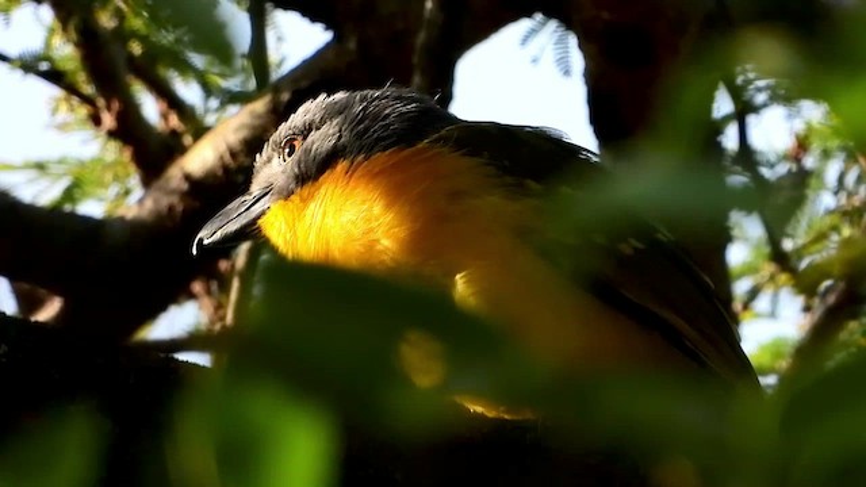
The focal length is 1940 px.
the bird seen at (481, 232) depth: 17.1 inches
the bird seen at (481, 232) grip opening: 2.6 inches
